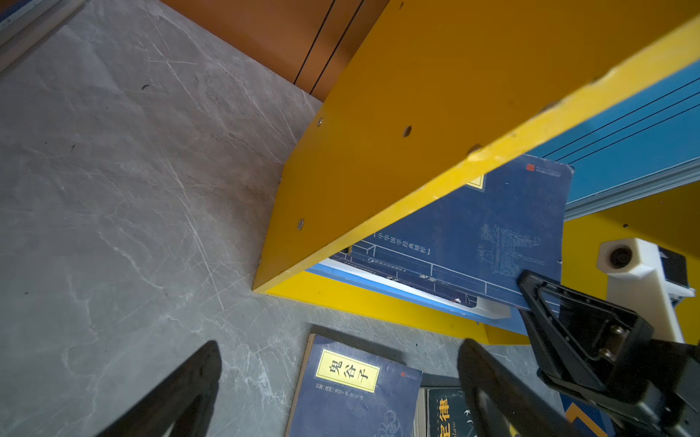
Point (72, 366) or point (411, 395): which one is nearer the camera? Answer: point (72, 366)
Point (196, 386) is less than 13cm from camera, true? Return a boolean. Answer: true
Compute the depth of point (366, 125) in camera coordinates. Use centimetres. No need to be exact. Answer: 17cm
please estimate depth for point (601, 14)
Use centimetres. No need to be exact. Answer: 6cm
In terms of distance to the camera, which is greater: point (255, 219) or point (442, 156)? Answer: point (255, 219)
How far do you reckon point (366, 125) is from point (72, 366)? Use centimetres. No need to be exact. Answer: 31cm
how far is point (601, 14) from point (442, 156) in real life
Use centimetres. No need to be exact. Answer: 5cm
